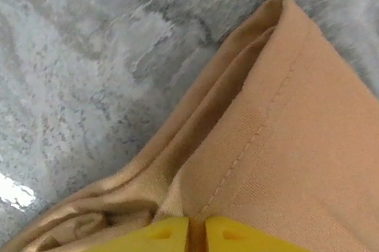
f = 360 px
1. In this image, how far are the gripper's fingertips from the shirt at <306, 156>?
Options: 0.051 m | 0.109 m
0.051 m
